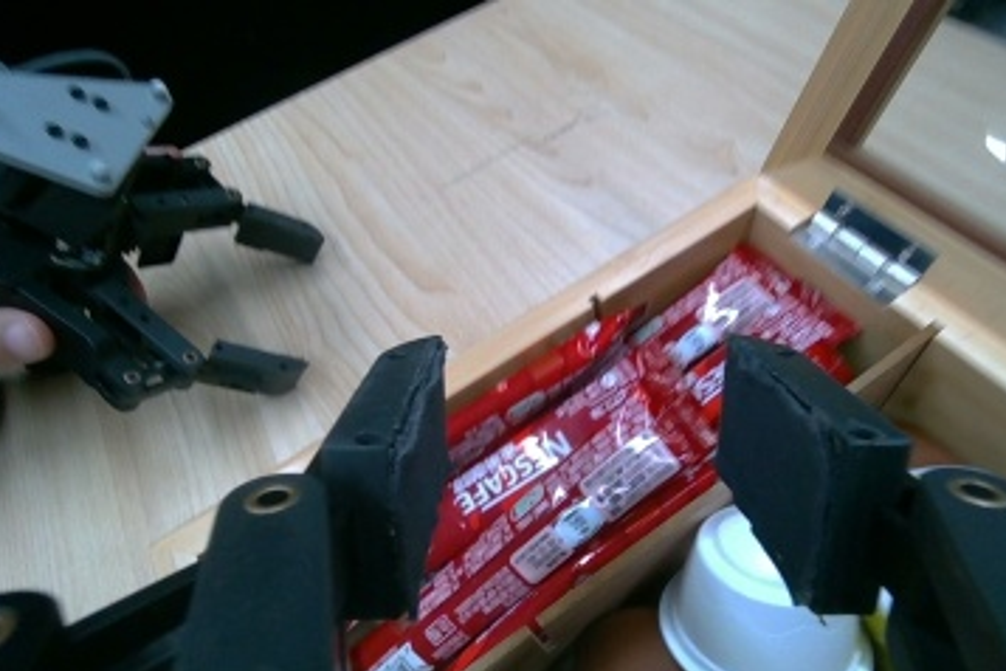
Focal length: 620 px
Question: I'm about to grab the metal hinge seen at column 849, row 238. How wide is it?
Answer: 2.0 cm

